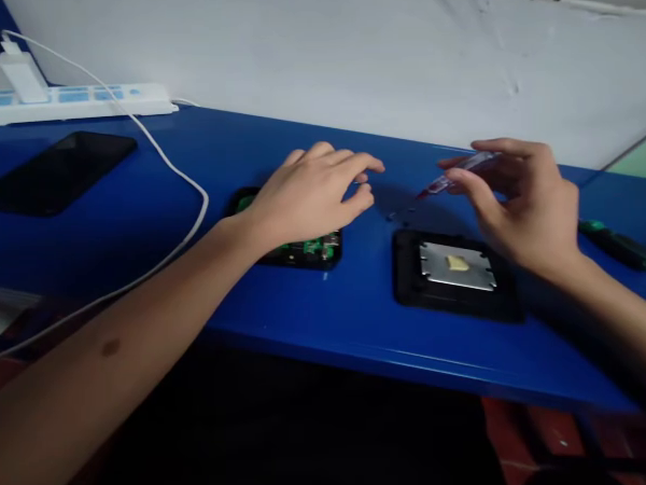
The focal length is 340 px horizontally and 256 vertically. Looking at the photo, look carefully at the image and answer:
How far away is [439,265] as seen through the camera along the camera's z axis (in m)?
0.312

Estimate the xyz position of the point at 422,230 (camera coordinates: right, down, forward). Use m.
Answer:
(0.101, -0.017, 0.351)

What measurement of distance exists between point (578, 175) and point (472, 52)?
324mm

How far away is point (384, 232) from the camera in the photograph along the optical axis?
0.345m

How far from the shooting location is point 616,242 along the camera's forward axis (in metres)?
0.367

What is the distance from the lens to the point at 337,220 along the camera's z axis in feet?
0.889

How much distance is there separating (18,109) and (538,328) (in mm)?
629

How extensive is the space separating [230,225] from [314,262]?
0.087m

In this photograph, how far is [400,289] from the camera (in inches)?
11.68

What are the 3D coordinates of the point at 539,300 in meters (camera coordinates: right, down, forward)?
(0.180, 0.062, 0.303)

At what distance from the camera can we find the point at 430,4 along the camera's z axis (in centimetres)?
32.4

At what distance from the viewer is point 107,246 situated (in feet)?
0.960

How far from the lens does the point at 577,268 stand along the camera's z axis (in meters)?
0.253

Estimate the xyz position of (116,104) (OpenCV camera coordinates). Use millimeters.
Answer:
(-274, -239, 404)

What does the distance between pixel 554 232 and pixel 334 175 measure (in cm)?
16.6

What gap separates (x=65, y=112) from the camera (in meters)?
0.389
